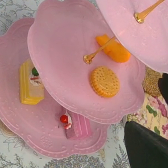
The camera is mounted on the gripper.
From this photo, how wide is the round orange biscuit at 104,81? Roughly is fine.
roughly 2 inches
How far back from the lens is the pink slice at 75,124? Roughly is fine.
roughly 16 inches
